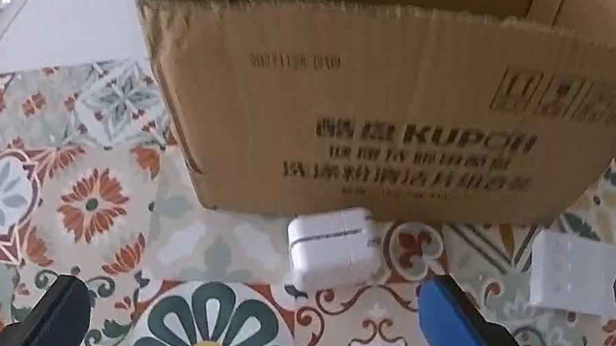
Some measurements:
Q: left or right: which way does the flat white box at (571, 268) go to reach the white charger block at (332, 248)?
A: Left
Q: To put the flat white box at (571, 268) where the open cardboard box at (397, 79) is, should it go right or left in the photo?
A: Left
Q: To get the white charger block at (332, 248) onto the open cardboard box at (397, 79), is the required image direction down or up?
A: Up
